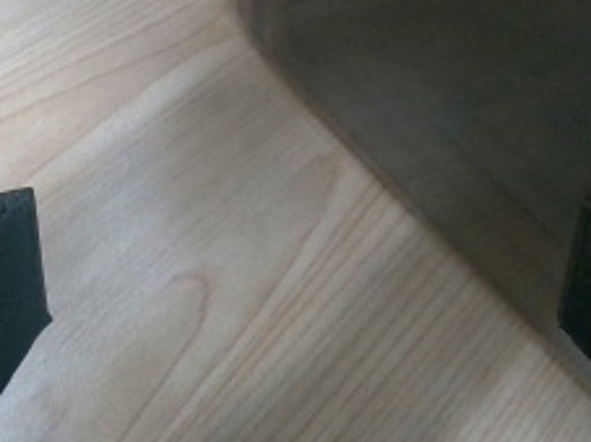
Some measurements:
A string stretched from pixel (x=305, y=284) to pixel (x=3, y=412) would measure 7.4 cm.
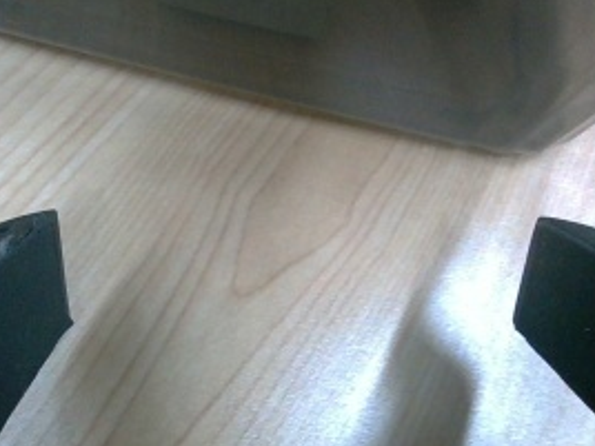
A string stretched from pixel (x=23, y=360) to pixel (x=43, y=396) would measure 2.8 cm.
